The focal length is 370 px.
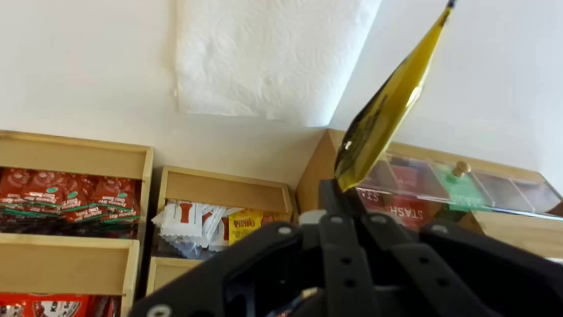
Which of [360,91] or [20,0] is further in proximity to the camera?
[360,91]

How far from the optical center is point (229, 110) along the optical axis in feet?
1.332

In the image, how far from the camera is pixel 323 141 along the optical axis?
0.455 meters

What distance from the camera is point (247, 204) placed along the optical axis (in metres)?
0.463

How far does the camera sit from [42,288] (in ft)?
0.959

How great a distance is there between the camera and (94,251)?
32.3cm

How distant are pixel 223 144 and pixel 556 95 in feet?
1.325

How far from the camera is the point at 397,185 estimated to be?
16.81 inches

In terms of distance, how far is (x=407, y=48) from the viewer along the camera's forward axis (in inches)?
15.24

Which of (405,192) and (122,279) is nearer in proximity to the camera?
(122,279)

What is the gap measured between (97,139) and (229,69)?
175mm

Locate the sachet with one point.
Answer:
(393, 107)

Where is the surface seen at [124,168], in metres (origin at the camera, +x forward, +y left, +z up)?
(0.403, 0.172, -0.011)

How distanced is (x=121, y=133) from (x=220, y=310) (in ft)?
1.209

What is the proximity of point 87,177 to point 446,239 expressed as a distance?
14.84 inches

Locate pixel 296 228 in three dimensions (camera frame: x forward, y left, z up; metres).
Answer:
(0.125, -0.005, -0.023)

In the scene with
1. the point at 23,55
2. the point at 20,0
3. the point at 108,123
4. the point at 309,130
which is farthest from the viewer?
the point at 309,130

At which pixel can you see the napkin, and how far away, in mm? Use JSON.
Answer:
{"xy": [274, 44], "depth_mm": 355}

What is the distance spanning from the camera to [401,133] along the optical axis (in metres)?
0.471
